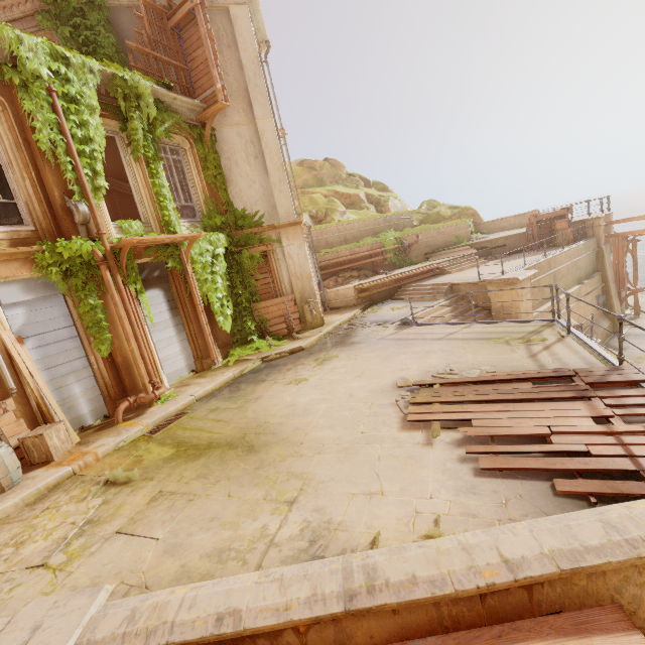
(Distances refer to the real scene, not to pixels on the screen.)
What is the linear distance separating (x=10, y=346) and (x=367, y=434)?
7754 mm

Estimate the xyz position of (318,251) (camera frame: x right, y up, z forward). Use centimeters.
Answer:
(-21, 429, 1945)

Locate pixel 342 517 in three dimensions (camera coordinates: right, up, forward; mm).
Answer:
(239, -2372, 3922)

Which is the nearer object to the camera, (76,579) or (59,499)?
(76,579)

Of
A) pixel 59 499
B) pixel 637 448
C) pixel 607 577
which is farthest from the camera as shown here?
pixel 59 499

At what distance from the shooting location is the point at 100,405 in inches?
337

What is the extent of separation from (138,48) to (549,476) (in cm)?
1451

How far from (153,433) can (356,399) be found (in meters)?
4.71

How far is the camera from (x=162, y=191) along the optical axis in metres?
10.3

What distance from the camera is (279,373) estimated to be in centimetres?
965

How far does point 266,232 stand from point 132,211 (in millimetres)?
8013

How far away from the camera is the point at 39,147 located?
7.47 m

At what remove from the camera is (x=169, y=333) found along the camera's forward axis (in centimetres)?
1043

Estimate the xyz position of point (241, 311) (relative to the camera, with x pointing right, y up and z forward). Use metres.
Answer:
(-3.18, 0.41, 12.62)

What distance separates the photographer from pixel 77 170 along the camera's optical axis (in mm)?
7879

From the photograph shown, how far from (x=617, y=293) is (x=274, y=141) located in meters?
21.6

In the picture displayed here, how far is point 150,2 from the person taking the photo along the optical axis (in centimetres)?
1032

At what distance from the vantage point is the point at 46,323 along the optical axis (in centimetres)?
775

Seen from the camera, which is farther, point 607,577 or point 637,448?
point 637,448

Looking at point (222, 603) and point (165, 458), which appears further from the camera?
point (165, 458)

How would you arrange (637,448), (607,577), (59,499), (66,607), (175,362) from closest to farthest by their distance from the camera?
(607,577)
(66,607)
(637,448)
(59,499)
(175,362)

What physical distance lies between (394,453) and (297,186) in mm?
29461

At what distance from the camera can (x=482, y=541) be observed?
2.01 m
